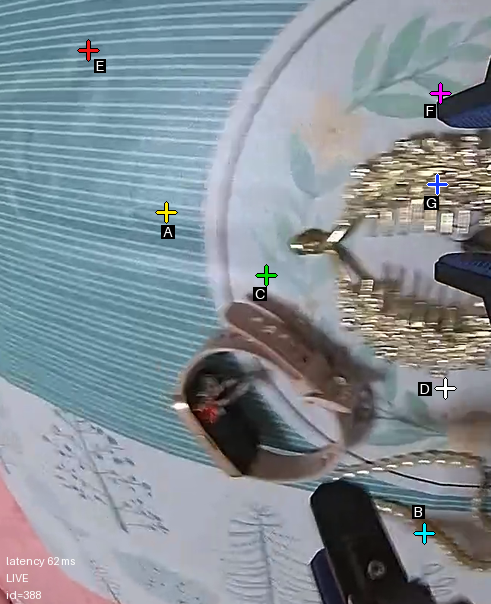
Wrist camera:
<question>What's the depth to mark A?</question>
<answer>16.1 centimeters</answer>
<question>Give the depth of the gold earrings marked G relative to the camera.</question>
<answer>11.9 centimeters</answer>
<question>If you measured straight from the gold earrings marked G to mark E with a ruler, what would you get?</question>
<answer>13.0 centimeters</answer>
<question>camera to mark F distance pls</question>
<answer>11.1 centimeters</answer>
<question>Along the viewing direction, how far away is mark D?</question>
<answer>15.1 centimeters</answer>
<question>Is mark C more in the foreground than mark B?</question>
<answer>yes</answer>
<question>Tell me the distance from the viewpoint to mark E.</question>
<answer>14.6 centimeters</answer>
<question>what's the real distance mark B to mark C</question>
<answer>14.3 centimeters</answer>
